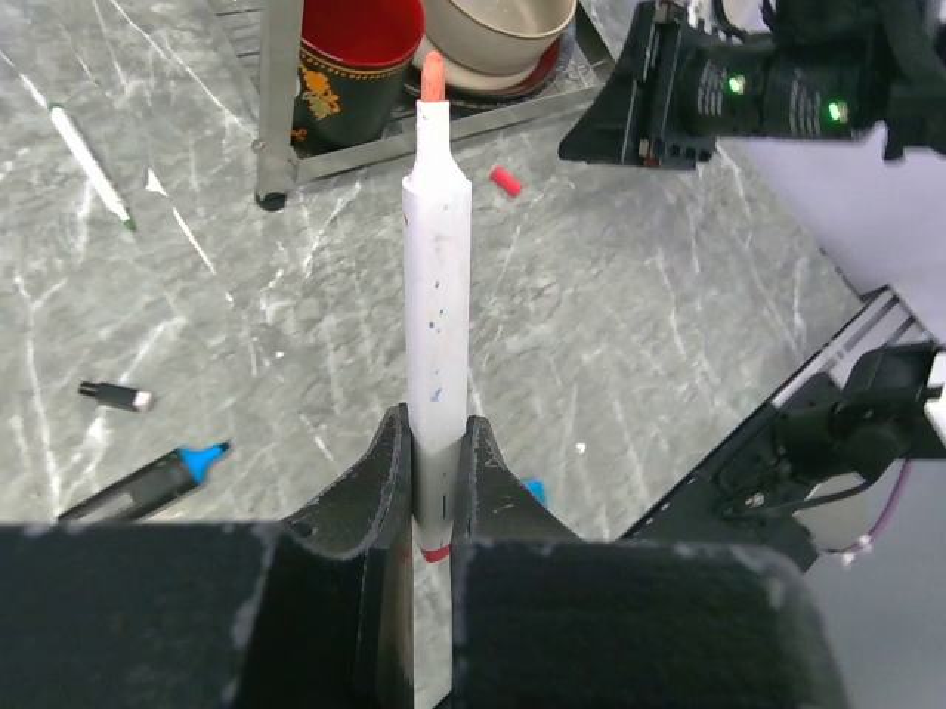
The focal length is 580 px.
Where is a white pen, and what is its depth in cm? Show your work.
Location: (438, 266)
Endpoints: (405, 307), (469, 307)
Size in pixels = 469 - 405 = 64 px
Real size ≈ 1.2 cm
Distance = focal length · real size / size in pixels = 580 · 1.2 / 64 = 10.9 cm
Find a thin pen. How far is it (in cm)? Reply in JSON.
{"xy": [89, 161], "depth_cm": 41.0}
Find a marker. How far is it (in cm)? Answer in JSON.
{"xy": [148, 482], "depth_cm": 34.6}
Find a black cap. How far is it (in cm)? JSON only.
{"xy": [116, 395], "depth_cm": 35.9}
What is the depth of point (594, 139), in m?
0.421
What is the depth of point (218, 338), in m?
0.404
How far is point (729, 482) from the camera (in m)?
0.496
